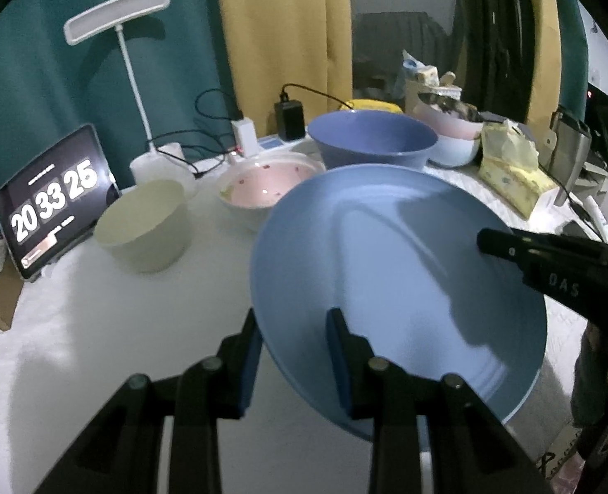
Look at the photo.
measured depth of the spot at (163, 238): 8.8 in
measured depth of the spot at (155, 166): 13.1 in
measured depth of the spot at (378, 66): 24.3 in
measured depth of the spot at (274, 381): 6.6 in
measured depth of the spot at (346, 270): 5.9 in
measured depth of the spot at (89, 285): 9.4 in
